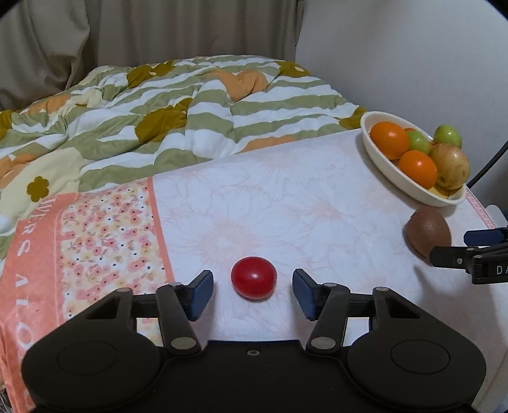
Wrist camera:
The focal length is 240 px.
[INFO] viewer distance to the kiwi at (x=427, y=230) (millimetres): 196
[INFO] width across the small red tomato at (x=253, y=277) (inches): 1.3
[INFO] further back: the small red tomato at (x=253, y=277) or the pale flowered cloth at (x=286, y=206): pale flowered cloth
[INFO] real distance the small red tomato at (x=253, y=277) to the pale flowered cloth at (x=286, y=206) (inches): 3.6
